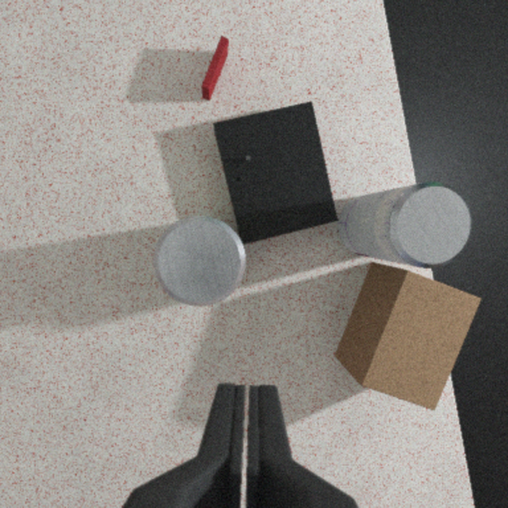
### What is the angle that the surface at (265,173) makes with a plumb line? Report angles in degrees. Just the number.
90

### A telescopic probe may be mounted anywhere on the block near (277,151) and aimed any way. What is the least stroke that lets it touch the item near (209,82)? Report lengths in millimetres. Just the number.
28

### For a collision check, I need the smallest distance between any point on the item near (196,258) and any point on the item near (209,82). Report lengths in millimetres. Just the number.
119

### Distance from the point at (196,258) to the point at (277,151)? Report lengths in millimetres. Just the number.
156

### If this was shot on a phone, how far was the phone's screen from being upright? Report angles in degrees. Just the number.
83

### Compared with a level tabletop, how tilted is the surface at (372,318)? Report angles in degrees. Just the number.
90

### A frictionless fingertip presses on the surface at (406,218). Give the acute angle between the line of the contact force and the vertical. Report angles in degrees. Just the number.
0

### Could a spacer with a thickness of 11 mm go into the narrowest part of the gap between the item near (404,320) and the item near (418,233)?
Nope.

